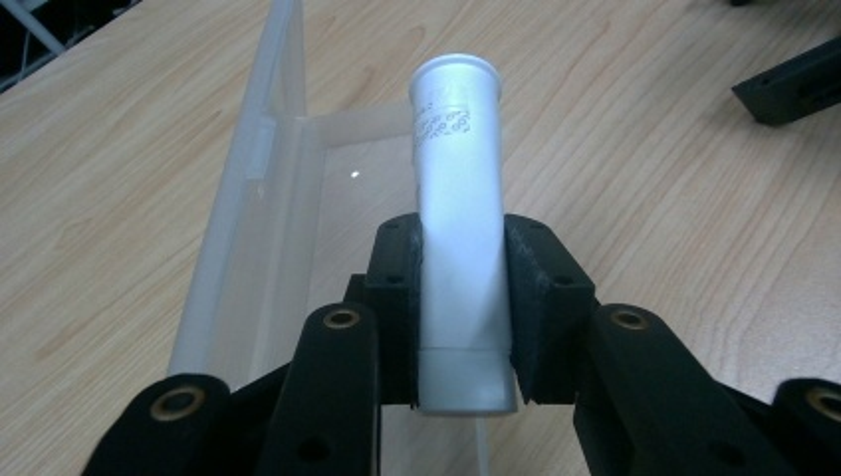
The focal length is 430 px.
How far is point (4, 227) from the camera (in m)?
0.242
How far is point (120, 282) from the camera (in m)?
0.204
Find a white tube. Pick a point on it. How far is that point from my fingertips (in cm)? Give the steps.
Where the fingertips would meet: pixel (457, 266), depth ≈ 11.4 cm
White tube: pixel (457, 197), depth ≈ 10.1 cm
Forward = object depth - fingertip depth = 10.1 - 11.4 = -1.3 cm
Right of the fingertips ≈ -0.1 cm
Down from the fingertips ≈ -1.7 cm
Straight-line distance = √(forward² + right² + down²) = √((-1.3)² + (-0.1)² + (-1.7)²) = 2.1 cm
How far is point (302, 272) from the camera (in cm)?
17.9
